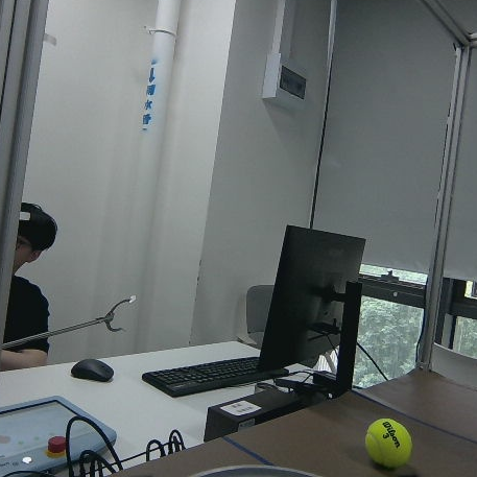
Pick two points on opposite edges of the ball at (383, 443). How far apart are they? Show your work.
Actual size ≈ 6.7 cm
Edge pixels: (365, 443), (411, 443)
Size in the image = 411 − 365 = 46 px
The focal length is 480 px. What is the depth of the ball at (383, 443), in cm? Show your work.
Depth = focal length × actual size ÷ size in the image = 480 × 6.7 ÷ 46 = 69.9 cm
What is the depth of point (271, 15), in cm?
289.1
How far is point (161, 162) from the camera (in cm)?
278.5
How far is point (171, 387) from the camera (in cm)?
119.1
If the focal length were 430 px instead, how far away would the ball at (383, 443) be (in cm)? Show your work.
Depth = focal length × actual size ÷ size in the image = 430 × 6.7 ÷ 46 = 62.6 cm
